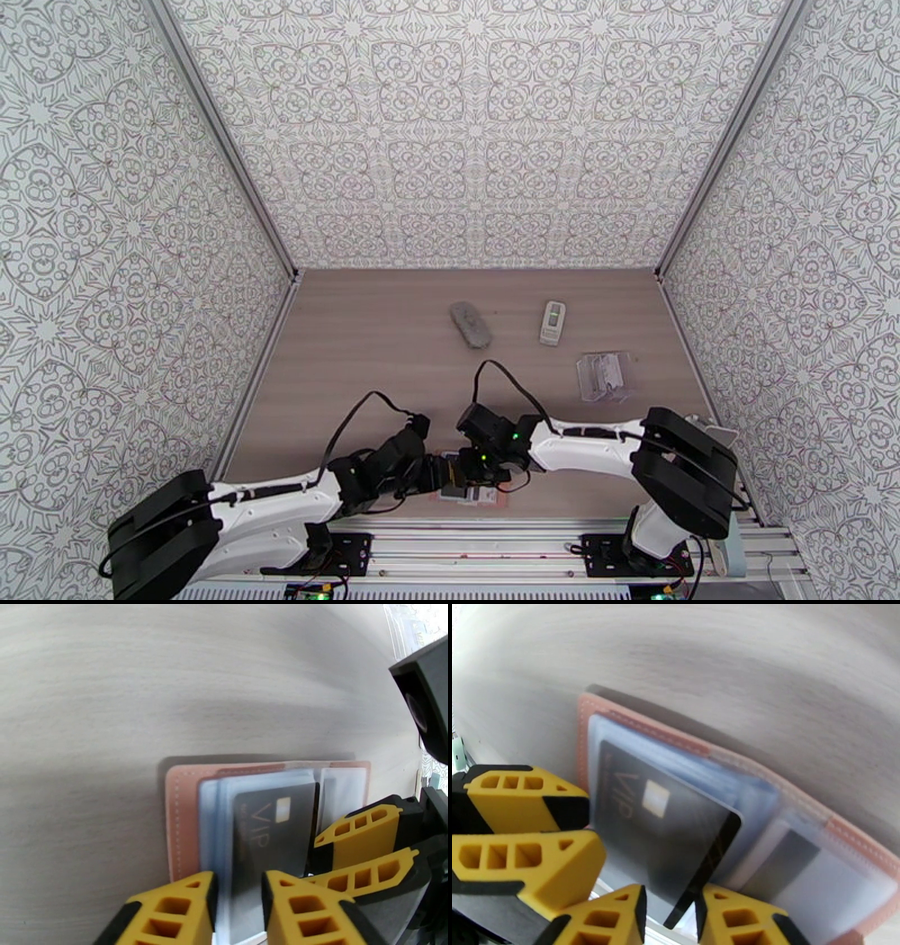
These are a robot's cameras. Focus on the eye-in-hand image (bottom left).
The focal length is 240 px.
Prompt: Along the line the hand is pointing, how far ahead of the fingertips does the dark credit card @ (274, 839) lie? No need to be exact.
Response: The approach-axis offset between the TCP and the dark credit card @ (274, 839) is 2 cm.

Prompt: Which way should I jog the tool to line it up with the open card holder @ (180, 817), left or right?
Response: Measured against the claw, the open card holder @ (180, 817) lies left.

Prompt: how far ahead along the gripper direction is the open card holder @ (180, 817)
No need to be exact.
Response: Counting only the direction the gripper points, the open card holder @ (180, 817) is ahead of the jaw tips by 1 cm.

Prompt: Right or left: which way to slide the gripper toward the dark credit card @ (274, 839)?
Response: Aligning the TCP with the dark credit card @ (274, 839) requires a shift to the right.

Prompt: in gripper-cam coordinates, is the open card holder @ (180, 817) an up move or a down move?
Response: For the jaws to point directly at the open card holder @ (180, 817), the camera frame direction is up.

